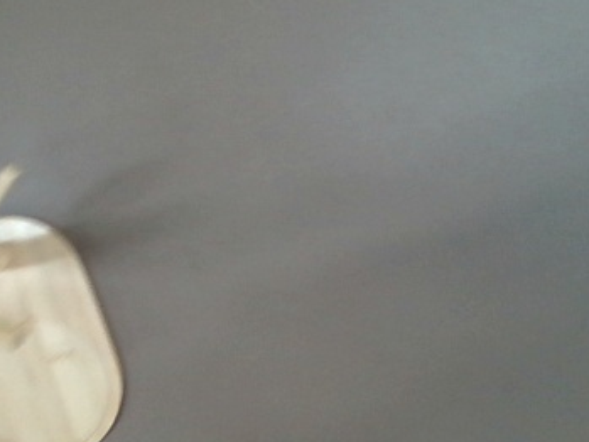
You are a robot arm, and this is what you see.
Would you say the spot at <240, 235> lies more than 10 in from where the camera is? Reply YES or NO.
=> YES
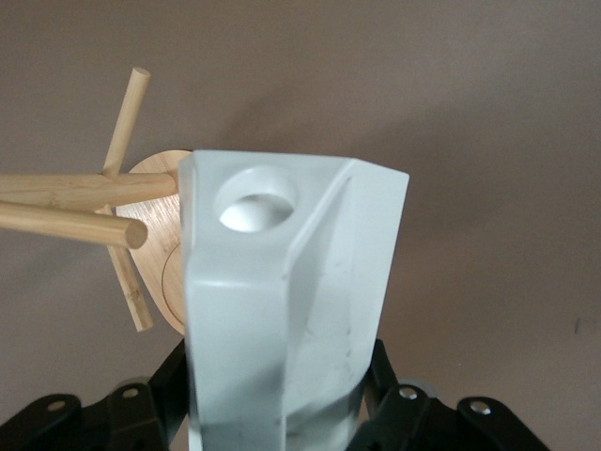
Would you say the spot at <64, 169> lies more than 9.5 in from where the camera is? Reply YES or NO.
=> YES
